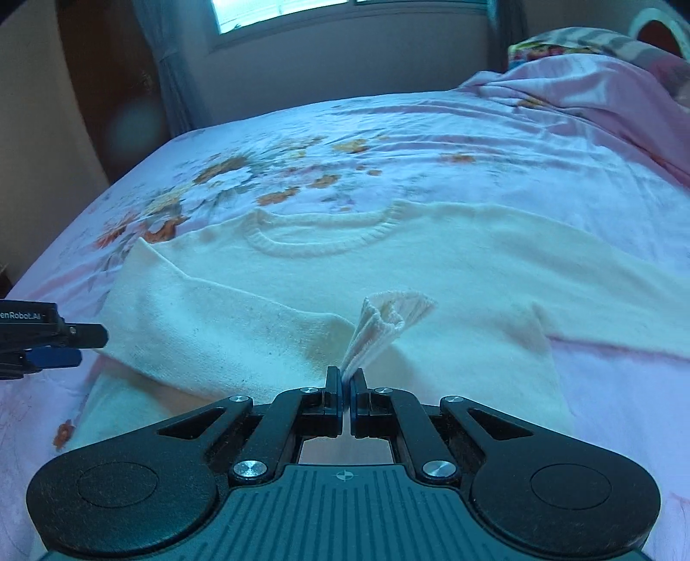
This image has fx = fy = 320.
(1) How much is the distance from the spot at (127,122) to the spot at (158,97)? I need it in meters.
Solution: About 0.378 meters
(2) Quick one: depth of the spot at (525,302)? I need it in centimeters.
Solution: About 22.0 centimeters
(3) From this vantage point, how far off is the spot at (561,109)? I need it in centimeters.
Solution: About 51.3 centimeters
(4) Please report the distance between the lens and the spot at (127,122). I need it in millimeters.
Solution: About 1653 millimeters
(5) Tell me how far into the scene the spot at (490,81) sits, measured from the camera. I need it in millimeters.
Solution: About 738 millimeters
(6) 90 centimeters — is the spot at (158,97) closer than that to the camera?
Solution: No
